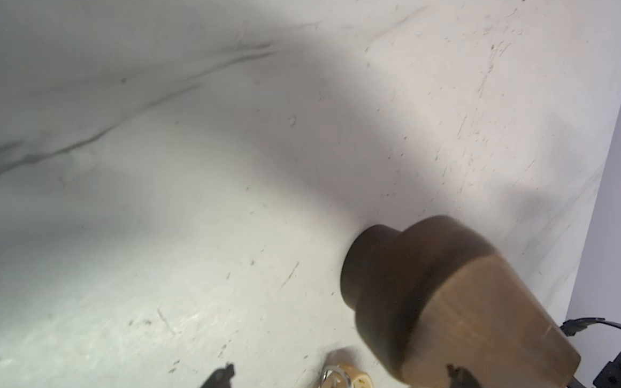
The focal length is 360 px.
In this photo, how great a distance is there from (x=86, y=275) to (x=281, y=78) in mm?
93

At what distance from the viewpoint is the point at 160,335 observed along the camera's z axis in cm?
14.1

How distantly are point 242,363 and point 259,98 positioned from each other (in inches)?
4.29

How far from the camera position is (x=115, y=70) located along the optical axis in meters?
0.113

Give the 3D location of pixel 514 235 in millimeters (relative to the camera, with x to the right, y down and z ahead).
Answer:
(209, 40, 348)

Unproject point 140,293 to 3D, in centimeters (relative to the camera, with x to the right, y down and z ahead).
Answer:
(-5.8, 3.2, 13.3)

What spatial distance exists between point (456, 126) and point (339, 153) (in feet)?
0.355

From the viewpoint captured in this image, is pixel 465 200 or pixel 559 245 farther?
pixel 559 245

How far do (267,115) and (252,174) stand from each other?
0.075 feet

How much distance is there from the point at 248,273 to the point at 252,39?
8.9 cm

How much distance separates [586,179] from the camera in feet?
1.611

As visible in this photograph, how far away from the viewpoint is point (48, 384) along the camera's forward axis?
122 mm

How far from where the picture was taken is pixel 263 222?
15.7cm

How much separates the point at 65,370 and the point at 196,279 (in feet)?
0.148

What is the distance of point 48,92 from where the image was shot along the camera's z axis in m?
0.105

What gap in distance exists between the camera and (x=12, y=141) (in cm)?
10.3

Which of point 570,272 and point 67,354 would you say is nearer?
point 67,354

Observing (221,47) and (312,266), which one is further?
(312,266)

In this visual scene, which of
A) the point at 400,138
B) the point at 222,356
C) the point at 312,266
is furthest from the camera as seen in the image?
the point at 400,138

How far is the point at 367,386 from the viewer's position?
21.6 centimetres

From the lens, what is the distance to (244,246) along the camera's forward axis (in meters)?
0.154

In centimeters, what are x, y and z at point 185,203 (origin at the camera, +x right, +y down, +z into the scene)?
(-4.4, 0.3, 13.5)

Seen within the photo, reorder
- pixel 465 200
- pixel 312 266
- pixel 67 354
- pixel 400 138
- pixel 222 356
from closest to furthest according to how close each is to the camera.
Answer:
pixel 67 354, pixel 222 356, pixel 312 266, pixel 400 138, pixel 465 200
